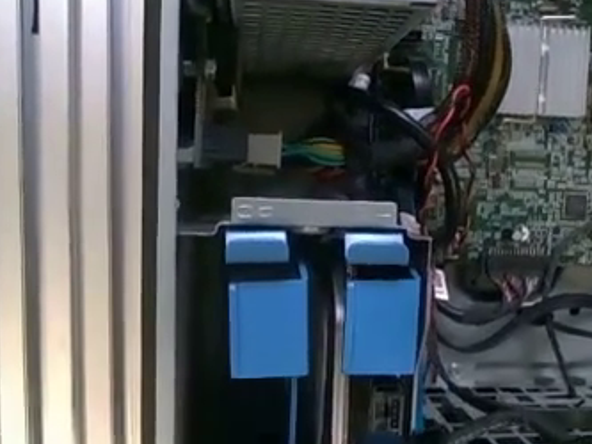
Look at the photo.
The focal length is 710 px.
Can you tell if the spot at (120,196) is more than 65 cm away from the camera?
Nope.
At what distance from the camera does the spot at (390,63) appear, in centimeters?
31.1 cm.
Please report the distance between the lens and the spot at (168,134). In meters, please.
0.171 m.
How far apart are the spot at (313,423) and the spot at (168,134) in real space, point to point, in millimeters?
98 mm.
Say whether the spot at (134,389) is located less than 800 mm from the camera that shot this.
Yep.
